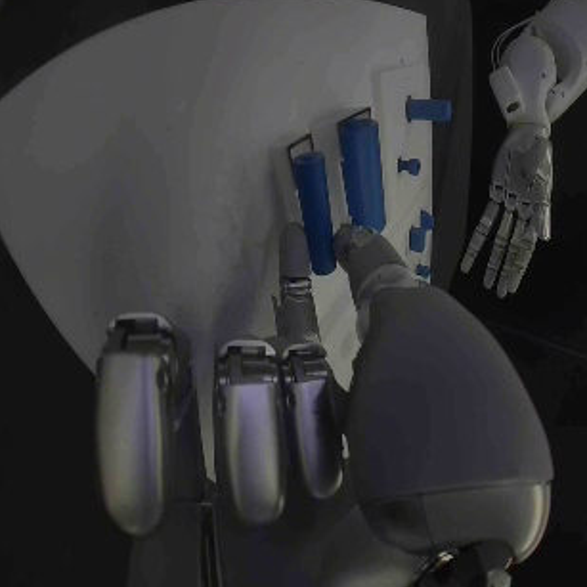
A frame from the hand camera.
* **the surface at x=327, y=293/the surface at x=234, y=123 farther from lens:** the surface at x=327, y=293
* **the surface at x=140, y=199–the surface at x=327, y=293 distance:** 13.8 centimetres
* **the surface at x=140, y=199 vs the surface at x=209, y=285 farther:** the surface at x=209, y=285
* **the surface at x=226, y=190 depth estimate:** 11.9 centimetres
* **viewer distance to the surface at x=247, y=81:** 11.1 centimetres
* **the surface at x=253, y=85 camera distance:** 11.3 centimetres
